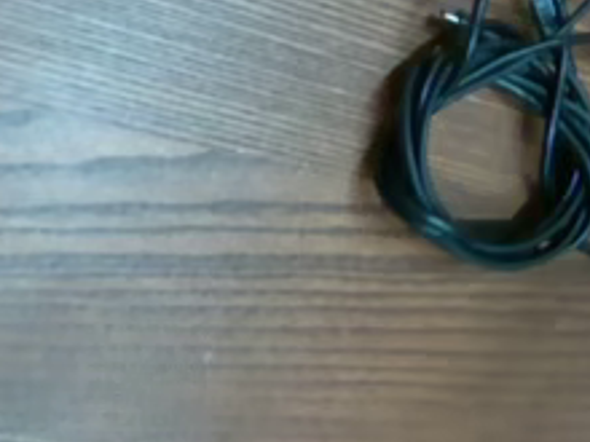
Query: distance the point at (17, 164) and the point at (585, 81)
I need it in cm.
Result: 26.1 centimeters
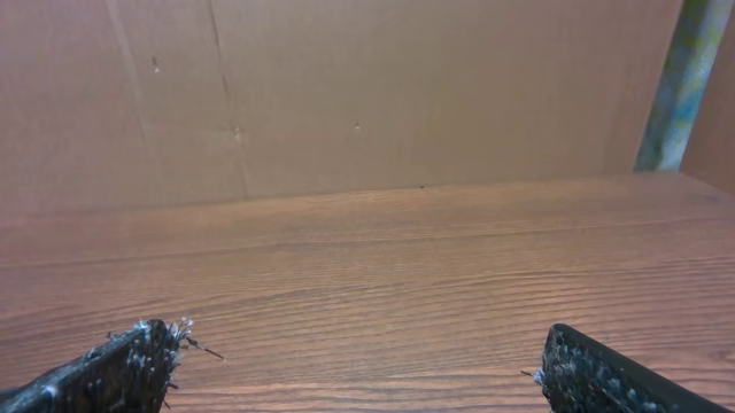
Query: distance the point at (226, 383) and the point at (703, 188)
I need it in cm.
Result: 70.1 centimeters
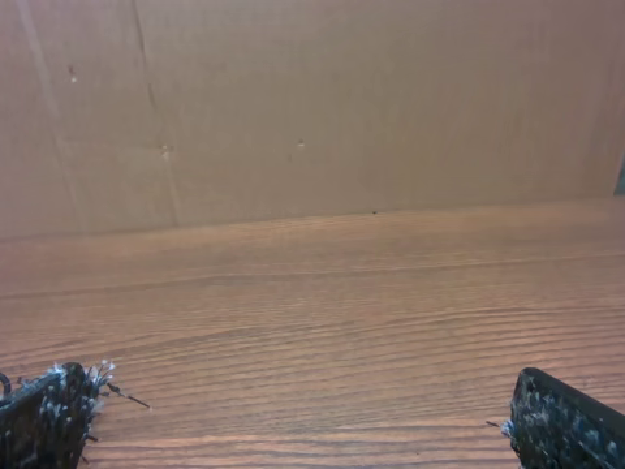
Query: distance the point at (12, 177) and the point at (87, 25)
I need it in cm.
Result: 24.9 centimeters
